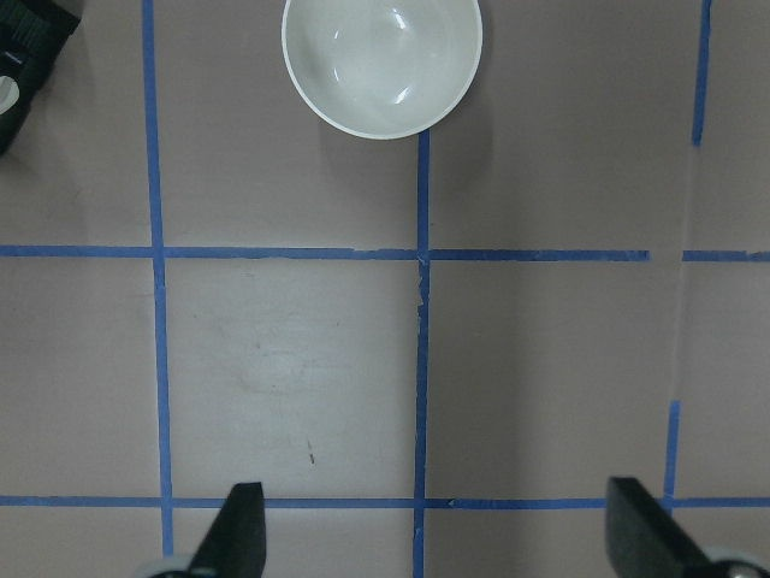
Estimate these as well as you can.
To aim straight at the bowl near (x=380, y=66), how far up or down in the gripper's own frame should the gripper travel? No need to be exact.
That's 22 cm up, gripper frame.
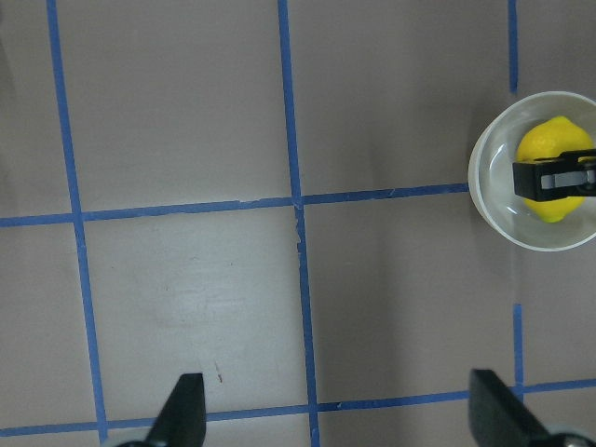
To aim straight at the bowl near (x=506, y=211), how far up or down in the gripper's own frame should the gripper travel? No need to be exact.
That's 4 cm up, gripper frame.
